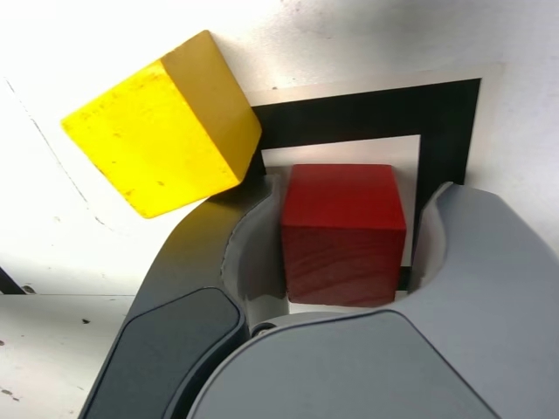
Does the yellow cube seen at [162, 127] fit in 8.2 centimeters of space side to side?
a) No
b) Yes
b)
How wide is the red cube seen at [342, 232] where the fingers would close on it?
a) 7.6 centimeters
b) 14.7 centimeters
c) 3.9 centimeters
c)
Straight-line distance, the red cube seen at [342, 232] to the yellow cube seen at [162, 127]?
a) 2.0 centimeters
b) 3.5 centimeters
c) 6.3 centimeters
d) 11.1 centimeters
c)
